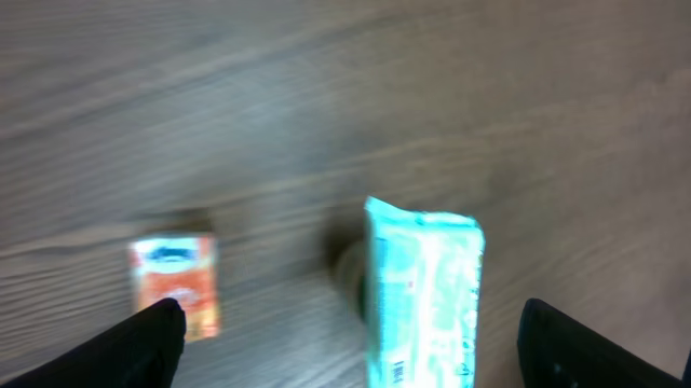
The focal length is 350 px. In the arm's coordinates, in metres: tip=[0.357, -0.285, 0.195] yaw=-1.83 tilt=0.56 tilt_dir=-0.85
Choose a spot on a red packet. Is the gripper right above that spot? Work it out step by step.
Red packet: at (174, 258)
Going straight down, the gripper lands at: (264, 235)
Gap right in the picture ~ -0.063 m
Gap up in the picture ~ -0.011 m
Picture right, in the arm's axes = (cos(yaw), sin(yaw)) = (cos(-1.83), sin(-1.83)) = (-0.256, -0.967)
Picture up, in the arm's axes = (-sin(yaw), cos(yaw)) = (0.967, -0.256)
Move = gap right * picture right + gap up * picture up = -0.063 * (-0.256, -0.967) + (-0.011) * (0.967, -0.256) = (0.005, 0.064) m
Goal = tip + move = (0.357, -0.285) + (0.005, 0.064) = (0.362, -0.221) m
Length of the move = sqrt(0.005**2 + 0.064**2) = 0.064 m
Lined up (within 0.02 m)? 0.064 >= 0.02, so no
